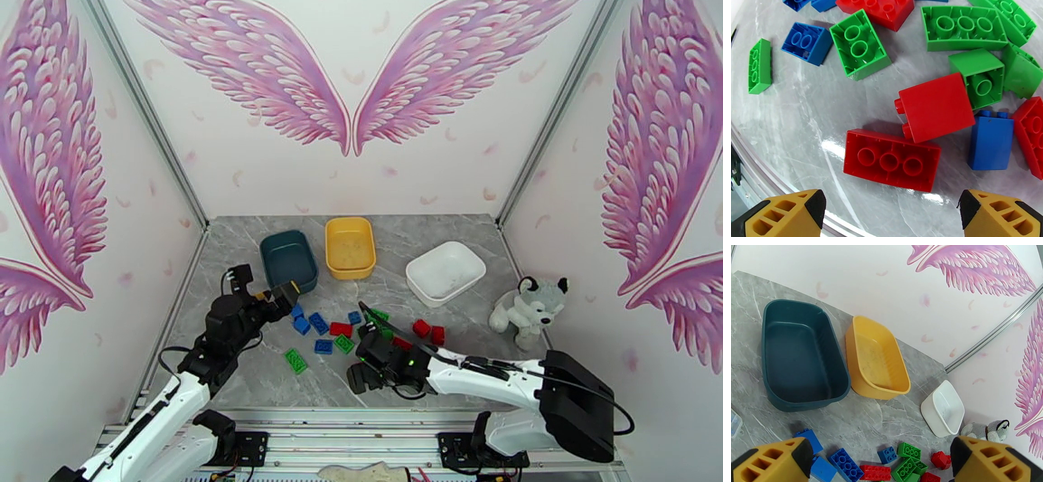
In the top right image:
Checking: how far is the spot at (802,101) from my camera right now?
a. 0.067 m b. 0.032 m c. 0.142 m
c. 0.142 m
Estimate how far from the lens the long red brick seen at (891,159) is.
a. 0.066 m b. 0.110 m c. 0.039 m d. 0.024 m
b. 0.110 m
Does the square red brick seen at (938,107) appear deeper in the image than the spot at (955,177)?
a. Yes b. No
b. No
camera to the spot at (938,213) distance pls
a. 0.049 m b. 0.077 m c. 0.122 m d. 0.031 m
c. 0.122 m
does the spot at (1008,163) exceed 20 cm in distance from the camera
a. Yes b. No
b. No
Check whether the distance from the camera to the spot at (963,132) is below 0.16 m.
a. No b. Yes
b. Yes
